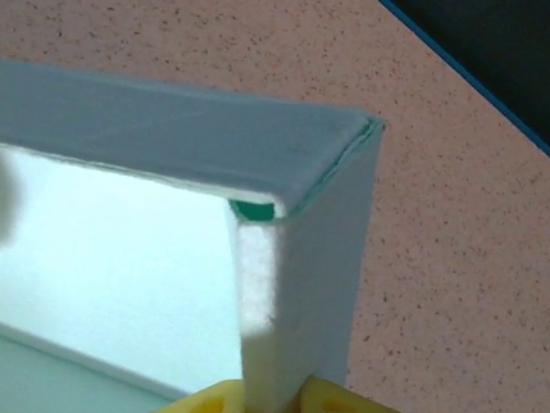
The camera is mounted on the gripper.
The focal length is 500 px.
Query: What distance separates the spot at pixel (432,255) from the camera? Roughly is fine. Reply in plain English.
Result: It's about 38 centimetres away.
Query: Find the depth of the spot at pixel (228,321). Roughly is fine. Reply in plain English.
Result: It's about 13 centimetres away.
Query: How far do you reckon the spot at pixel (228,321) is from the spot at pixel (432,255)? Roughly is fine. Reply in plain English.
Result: About 28 centimetres apart.
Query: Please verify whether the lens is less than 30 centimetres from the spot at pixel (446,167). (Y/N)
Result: N
